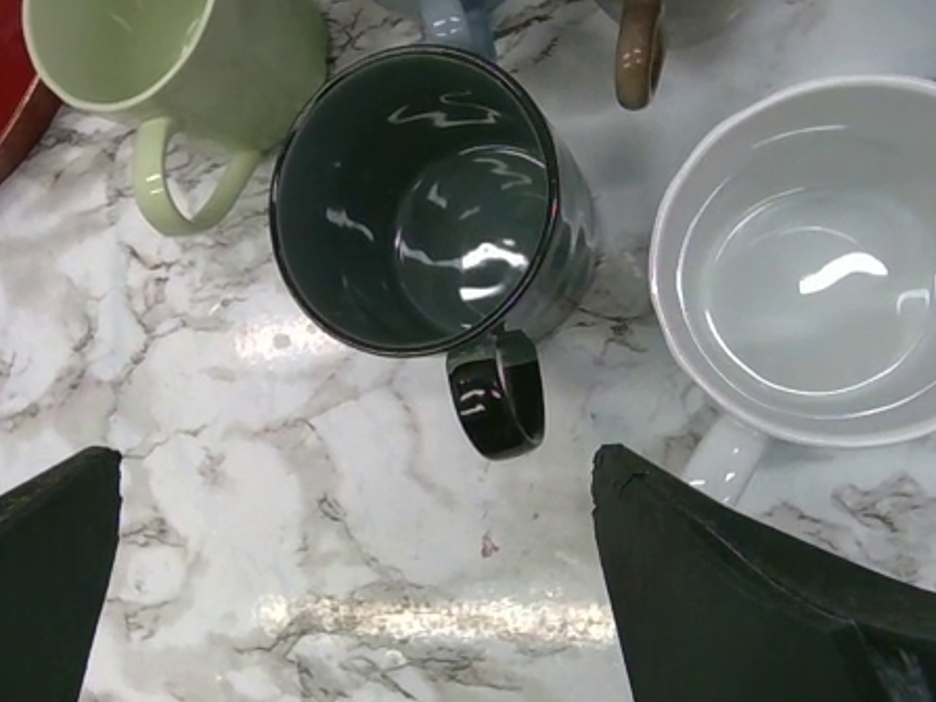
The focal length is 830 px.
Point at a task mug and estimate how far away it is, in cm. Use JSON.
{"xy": [434, 210], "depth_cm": 31.8}
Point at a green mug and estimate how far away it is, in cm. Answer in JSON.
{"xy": [168, 22], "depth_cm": 35.1}
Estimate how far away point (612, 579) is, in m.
0.14
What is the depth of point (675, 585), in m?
0.11
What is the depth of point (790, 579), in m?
0.09
